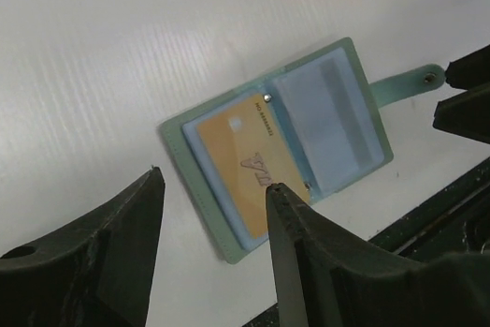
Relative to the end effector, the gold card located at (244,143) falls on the right.
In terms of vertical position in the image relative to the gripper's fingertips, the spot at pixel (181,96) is further up.
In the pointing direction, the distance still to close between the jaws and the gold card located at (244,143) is 7.7 cm.
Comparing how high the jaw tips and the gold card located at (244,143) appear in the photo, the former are lower.
